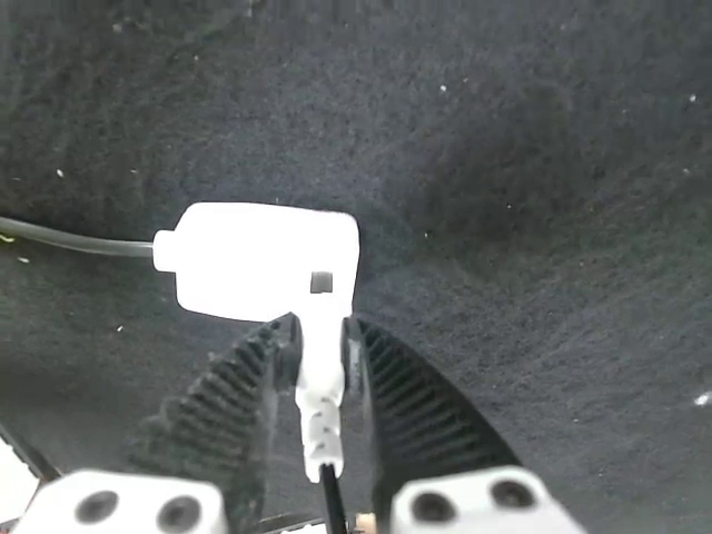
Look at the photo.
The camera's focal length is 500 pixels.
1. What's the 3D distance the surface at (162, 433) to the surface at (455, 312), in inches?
4
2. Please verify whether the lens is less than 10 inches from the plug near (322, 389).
yes
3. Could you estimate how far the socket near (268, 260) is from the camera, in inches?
6
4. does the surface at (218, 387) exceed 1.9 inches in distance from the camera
yes
